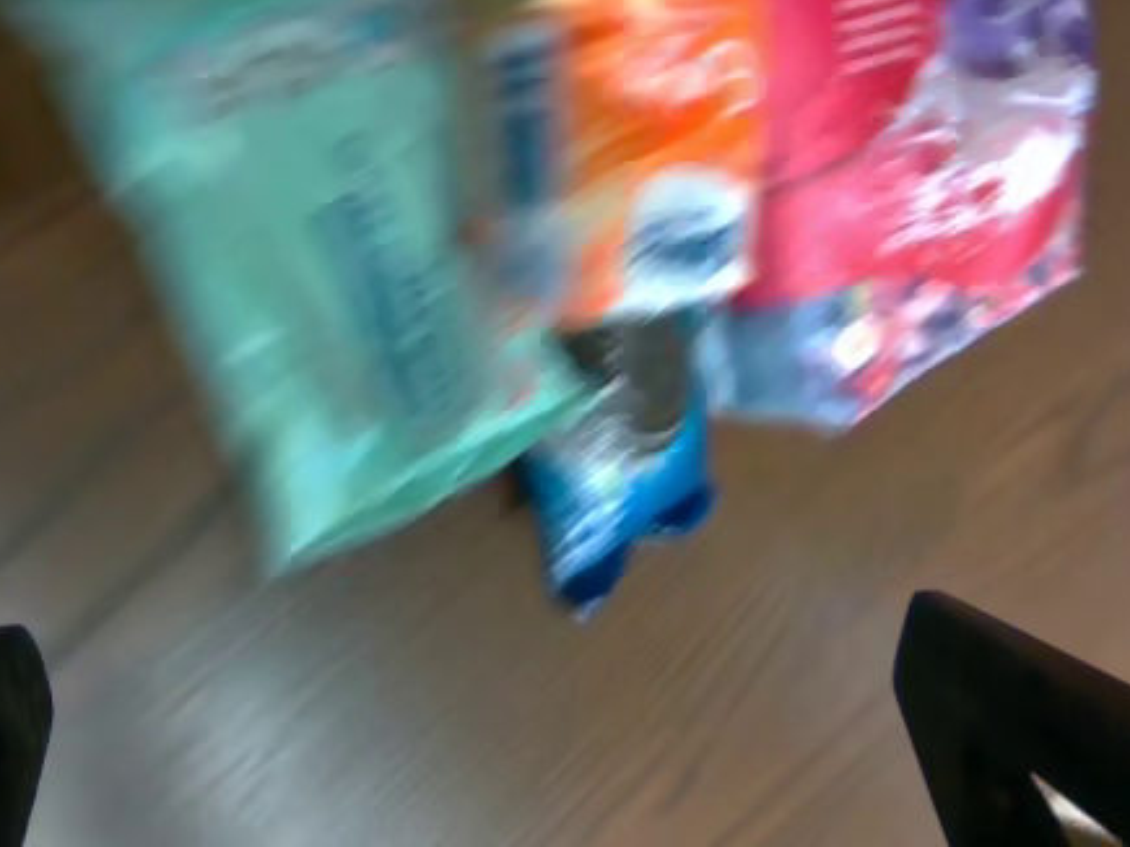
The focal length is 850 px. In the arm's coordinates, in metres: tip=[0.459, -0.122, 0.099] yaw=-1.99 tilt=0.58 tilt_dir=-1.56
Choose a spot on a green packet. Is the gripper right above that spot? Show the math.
Green packet: pixel (235, 37)
Spot straight below the gripper: (204, 450)
Error right in the picture ≈ 0.000 m
Error up in the picture ≈ 0.081 m
Picture right, in the arm's axes = (cos(yaw), sin(yaw)) = (cos(-1.99), sin(-1.99)) = (-0.407, -0.913)
Picture up, in the arm's axes = (-sin(yaw), cos(yaw)) = (0.913, -0.407)
Move = error right × picture right + error up × picture up = 0.000 × (-0.407, -0.913) + 0.081 × (0.913, -0.407) = (0.074, -0.033) m
Goal = tip + move = (0.459, -0.122) + (0.074, -0.033) = (0.533, -0.155) m
Length of the move = √(0.074² + (-0.033)²) = 0.081 m
Lined up (within 0.02 m)? 0.081 ≥ 0.02, so no
